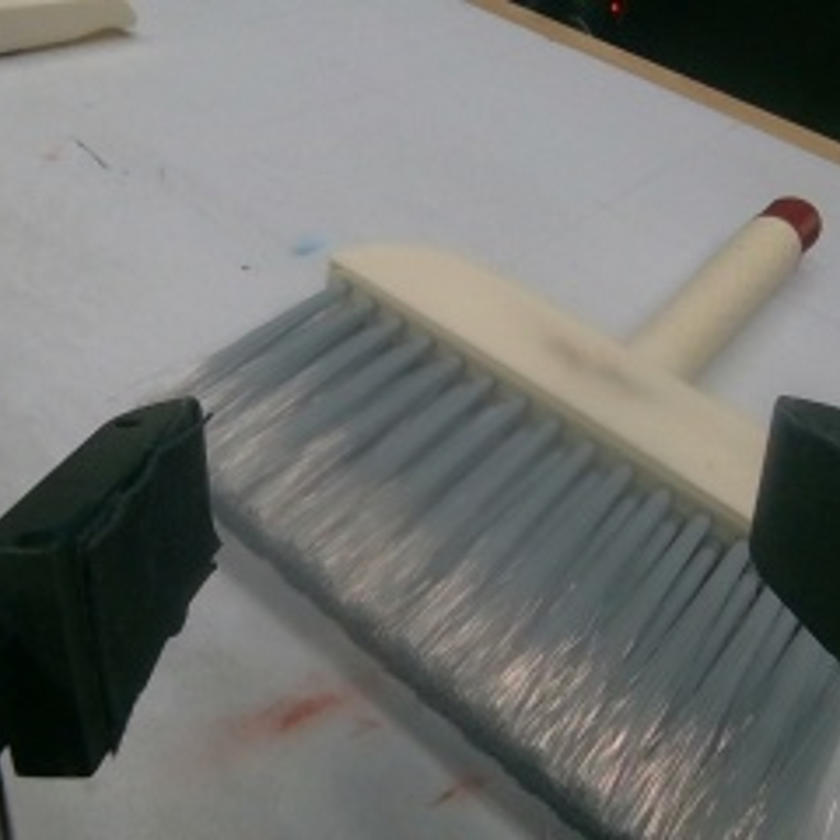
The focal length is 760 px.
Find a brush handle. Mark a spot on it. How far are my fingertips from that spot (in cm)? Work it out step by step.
Where the fingertips would meet: pixel (482, 464), depth ≈ 11.2 cm
Brush handle: pixel (719, 299), depth ≈ 23.0 cm
Ahead = object depth - fingertip depth = 23.0 - 11.2 = 11.8 cm
Right of the fingertips ≈ 8.1 cm
Down from the fingertips ≈ -4.3 cm
Distance = sqrt(ahead^2 + right^2 + down^2) = sqrt(11.8^2 + 8.1^2 + (-4.3)^2) = 14.9 cm
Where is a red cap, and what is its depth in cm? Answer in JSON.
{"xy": [792, 208], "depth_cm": 27.1}
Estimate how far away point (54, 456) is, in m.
0.169
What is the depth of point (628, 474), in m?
0.169
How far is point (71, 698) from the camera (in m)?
0.066
